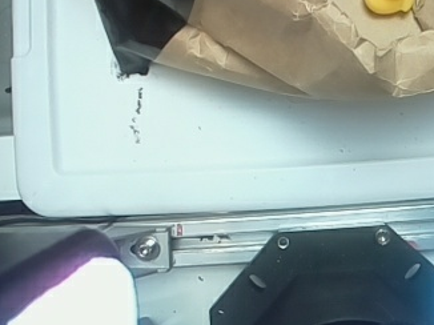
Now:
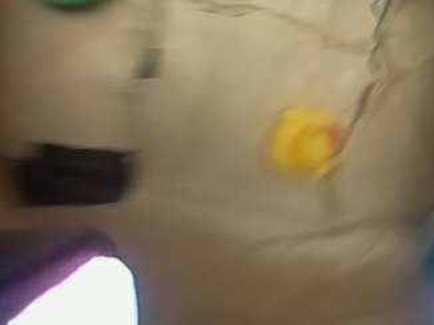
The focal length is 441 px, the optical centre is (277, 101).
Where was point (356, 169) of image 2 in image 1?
[433, 3]
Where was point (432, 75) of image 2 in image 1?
out of view
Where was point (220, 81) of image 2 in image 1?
out of view
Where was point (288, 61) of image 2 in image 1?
out of view
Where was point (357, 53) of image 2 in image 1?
out of view
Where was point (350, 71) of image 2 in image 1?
out of view
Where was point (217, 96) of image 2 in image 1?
out of view
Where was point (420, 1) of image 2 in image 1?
out of view
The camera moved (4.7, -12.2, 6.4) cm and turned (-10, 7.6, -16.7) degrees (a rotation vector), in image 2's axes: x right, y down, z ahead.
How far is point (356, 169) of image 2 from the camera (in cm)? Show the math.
Same point in image 1: (433, 3)
Lens distortion: small
Without the rotation = (433, 3) rotated by (10, -7.6, 16.7) degrees = (408, -33)
Shift in y = -33 - 169 = -202 px
Pixels from centre = -33 - 101 = -134 px
Depth = (focal length × move down - pixels from centre × move ahead) / shift = (441 × (-12.2) - (-134) × 6.4) / (-202) = (-5380.2 - (-857.6)) / (-202) = -4522.6 / (-202) = 22.4 cm
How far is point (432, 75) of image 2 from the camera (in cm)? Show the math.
Same point in image 1: out of view, so can't triangulate
Estimated depth ≈ 21.8 cm
